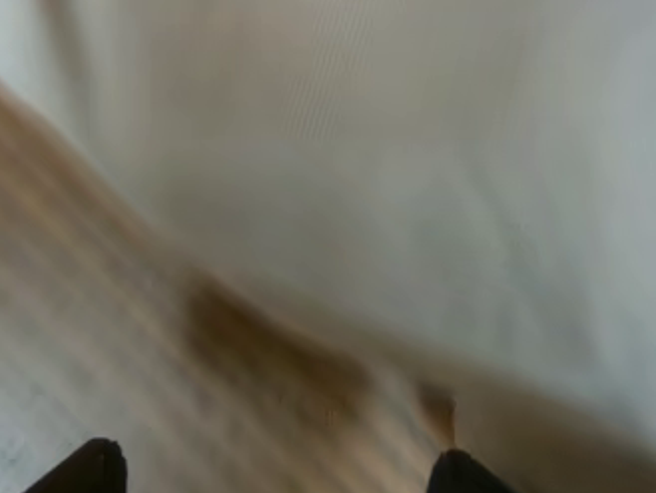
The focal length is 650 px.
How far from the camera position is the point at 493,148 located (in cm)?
11.7

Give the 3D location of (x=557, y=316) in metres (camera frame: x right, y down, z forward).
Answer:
(0.043, 0.013, 0.124)

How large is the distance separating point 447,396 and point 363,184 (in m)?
0.044

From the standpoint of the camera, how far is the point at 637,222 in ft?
0.401

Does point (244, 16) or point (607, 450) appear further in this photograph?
point (607, 450)

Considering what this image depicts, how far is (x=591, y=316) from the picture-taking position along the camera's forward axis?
125 millimetres

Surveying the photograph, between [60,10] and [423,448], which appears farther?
[423,448]

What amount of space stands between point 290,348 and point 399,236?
0.029 meters

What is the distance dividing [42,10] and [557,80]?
0.291 ft

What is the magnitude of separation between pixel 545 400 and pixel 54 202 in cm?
9.8

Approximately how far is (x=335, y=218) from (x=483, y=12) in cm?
4.3

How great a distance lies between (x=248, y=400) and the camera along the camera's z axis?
0.121 metres

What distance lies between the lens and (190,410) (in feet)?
0.394

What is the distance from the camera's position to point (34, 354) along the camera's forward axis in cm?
11.5

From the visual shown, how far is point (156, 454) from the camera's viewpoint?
0.121 metres

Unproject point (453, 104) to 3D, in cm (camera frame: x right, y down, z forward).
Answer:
(2.2, -2.5, 11.5)

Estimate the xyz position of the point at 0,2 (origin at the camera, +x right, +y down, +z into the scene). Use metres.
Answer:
(-0.055, -0.041, 0.104)

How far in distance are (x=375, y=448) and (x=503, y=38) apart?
0.078 metres

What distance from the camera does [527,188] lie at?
119 millimetres

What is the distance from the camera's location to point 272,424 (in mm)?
122
